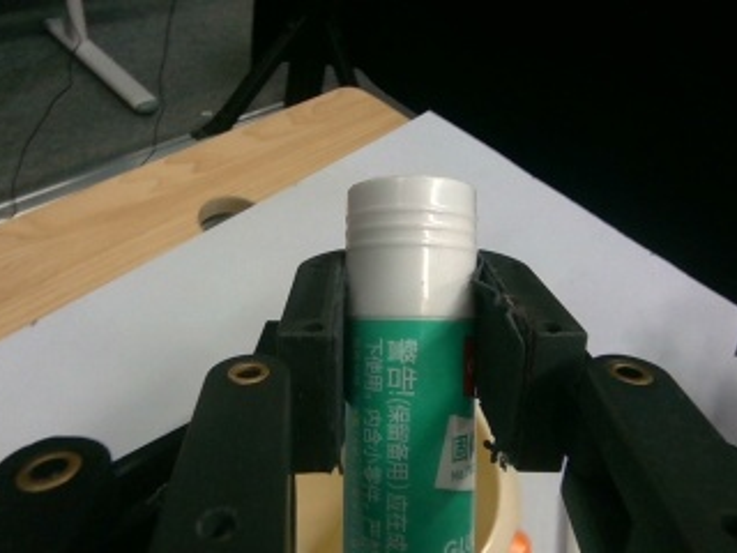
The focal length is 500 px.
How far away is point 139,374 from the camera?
0.26 m

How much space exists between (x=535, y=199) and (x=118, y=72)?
1.42 meters

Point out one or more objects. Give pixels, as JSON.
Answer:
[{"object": "white cap", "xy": [411, 252]}]

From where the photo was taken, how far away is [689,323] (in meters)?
0.40

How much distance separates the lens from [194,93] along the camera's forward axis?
1.55m

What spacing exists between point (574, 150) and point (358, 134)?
39.0 centimetres

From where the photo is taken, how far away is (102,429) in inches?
9.27

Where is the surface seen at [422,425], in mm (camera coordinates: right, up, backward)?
(9, -26, -86)

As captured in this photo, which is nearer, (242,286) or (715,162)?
(242,286)

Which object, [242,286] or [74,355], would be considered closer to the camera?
[74,355]

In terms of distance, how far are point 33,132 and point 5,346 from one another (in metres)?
1.28

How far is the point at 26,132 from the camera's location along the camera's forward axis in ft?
4.11

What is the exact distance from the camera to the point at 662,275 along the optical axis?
43.3 centimetres

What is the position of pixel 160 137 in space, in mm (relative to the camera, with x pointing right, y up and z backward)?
(-582, 388, -1376)

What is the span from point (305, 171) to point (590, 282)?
0.835 ft

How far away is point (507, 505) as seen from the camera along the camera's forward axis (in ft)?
0.53

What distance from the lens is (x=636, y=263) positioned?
0.44 meters

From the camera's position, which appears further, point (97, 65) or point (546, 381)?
point (97, 65)
